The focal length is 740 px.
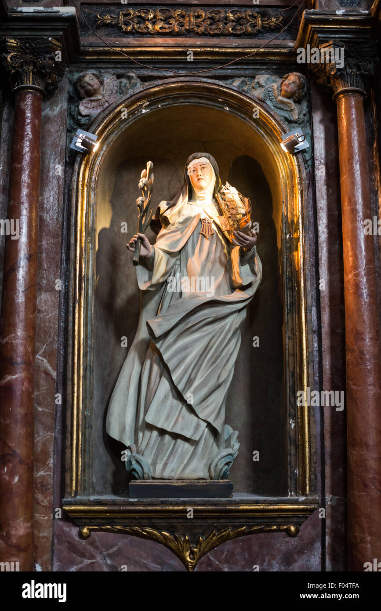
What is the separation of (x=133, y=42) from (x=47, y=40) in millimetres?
719

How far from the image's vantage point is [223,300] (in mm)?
5469

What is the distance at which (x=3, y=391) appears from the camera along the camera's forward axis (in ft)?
16.2

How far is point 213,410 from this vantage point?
210 inches

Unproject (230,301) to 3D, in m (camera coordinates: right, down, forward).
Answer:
(0.29, -0.03, 5.49)

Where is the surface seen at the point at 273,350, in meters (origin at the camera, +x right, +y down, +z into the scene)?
(0.66, 0.36, 5.91)

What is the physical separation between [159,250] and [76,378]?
44.8 inches

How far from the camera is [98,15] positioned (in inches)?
239

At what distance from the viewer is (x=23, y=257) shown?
17.0ft

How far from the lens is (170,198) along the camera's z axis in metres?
6.54

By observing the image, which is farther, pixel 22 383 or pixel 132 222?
pixel 132 222

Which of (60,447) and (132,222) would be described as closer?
(60,447)

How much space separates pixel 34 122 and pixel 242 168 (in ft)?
6.36

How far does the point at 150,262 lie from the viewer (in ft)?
18.1

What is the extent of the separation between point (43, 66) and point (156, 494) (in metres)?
3.23

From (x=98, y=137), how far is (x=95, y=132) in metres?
0.05

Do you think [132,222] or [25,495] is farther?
[132,222]

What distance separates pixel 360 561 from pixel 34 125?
12.3 ft

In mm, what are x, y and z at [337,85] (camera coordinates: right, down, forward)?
(1111, -1659, 5617)

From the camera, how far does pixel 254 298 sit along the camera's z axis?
6.12m

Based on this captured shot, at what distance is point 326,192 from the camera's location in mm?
5621
